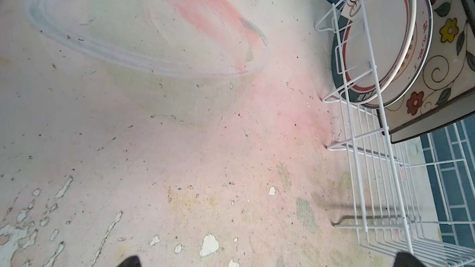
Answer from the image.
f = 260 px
the round plate at pixel x=410, y=69 side relative to gripper (left/right)	Right.
forward gap from the fingertips along the approach axis to the round plate at pixel x=410, y=69	280 mm.
